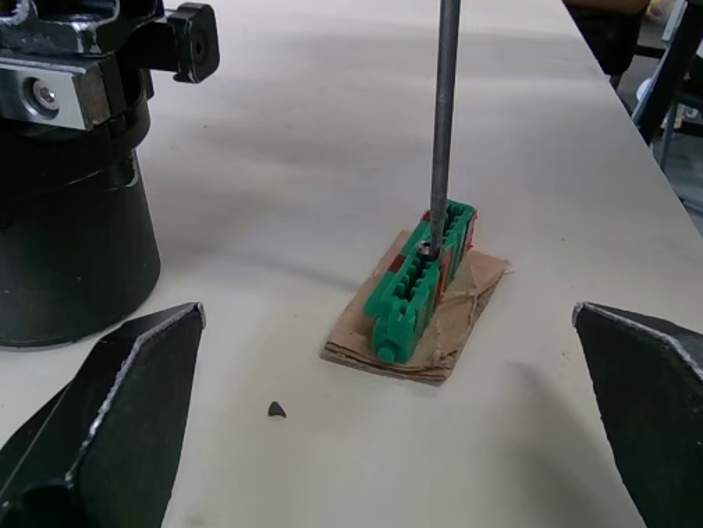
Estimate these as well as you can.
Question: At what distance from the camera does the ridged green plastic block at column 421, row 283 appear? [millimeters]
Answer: Maybe 118 millimeters.

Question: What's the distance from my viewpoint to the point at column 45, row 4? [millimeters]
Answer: It's 78 millimeters away.

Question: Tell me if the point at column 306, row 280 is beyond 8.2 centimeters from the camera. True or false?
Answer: true

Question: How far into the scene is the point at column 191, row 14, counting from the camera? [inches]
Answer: Looks like 3.6 inches.

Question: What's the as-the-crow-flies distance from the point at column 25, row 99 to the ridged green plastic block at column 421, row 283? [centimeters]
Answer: Just about 7.9 centimeters.

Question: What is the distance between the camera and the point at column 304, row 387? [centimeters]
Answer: Maybe 11.1 centimeters.

